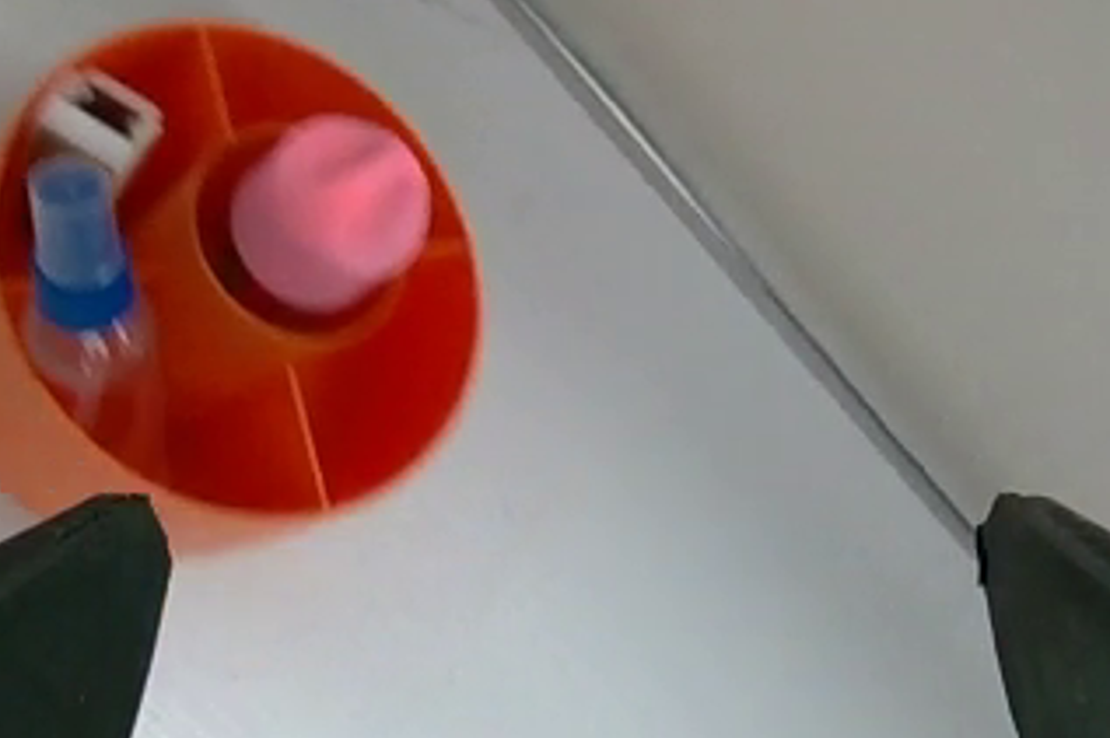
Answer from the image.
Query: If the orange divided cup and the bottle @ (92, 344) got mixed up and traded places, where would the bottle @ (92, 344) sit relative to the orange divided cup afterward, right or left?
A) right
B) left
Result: A)
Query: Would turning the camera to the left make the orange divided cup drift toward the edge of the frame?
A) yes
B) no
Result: B)
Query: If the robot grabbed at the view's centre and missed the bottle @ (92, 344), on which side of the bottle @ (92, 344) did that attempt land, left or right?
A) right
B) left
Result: A)
